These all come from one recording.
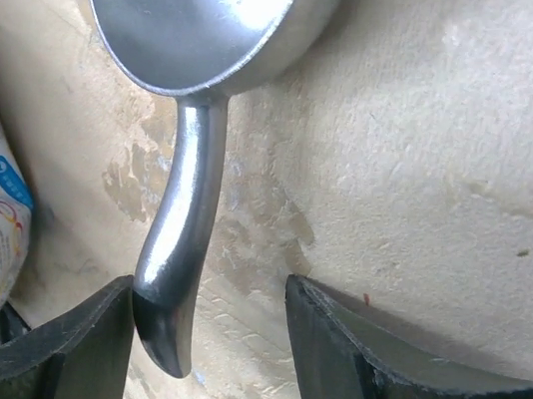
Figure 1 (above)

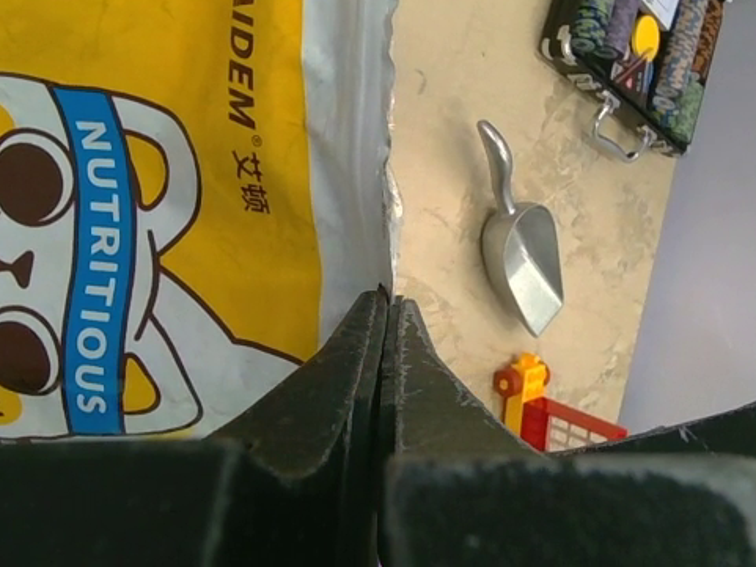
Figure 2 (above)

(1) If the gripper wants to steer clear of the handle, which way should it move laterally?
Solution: left
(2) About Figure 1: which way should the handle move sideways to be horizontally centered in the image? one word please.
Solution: right
